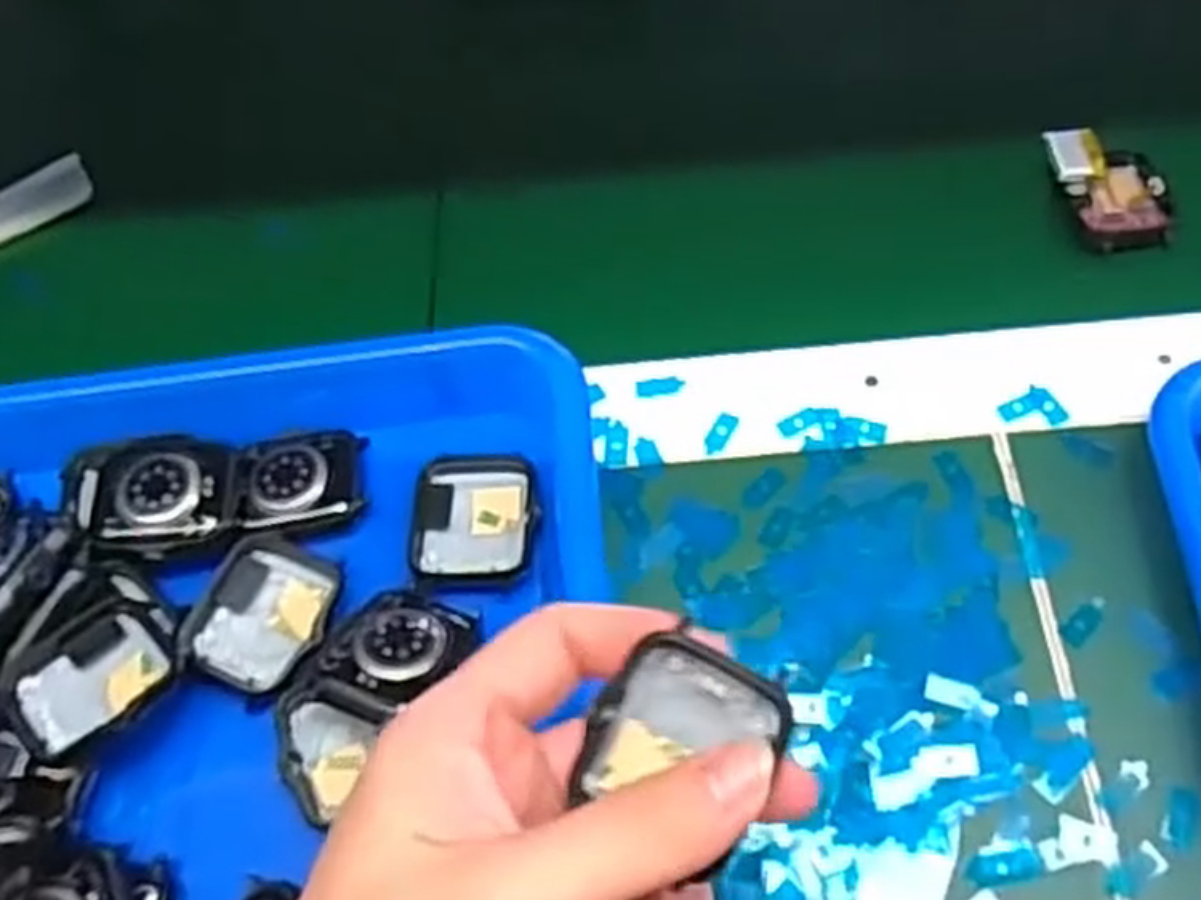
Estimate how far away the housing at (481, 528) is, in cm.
38.0
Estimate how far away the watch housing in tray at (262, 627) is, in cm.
36.3
